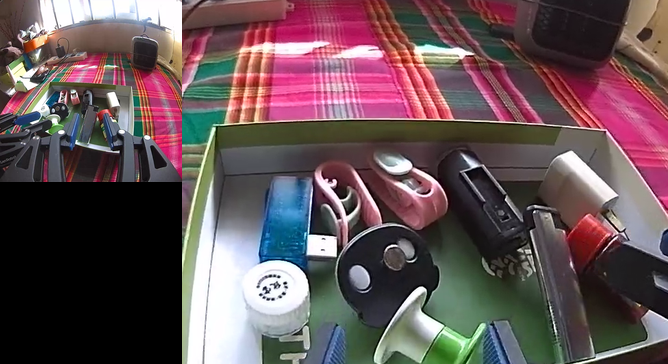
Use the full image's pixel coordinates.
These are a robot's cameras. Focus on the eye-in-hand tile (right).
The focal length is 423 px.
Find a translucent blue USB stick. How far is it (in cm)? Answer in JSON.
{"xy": [287, 220], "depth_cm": 18.8}
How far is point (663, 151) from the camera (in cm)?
33.0
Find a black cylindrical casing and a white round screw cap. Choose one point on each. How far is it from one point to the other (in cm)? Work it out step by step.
Black cylindrical casing: at (481, 211), depth ≈ 21.0 cm
White round screw cap: at (275, 300), depth ≈ 15.6 cm
Difference across the image ≈ 9.5 cm
Depth difference = 21.0 - 15.6 = 5.4 cm
Distance = √(difference across the image² + depth difference²) = √(9.5² + 5.4²) = 10.9 cm
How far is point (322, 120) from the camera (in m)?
0.212
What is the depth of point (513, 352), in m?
0.099
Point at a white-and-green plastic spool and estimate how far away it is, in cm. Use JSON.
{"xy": [426, 341], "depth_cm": 14.8}
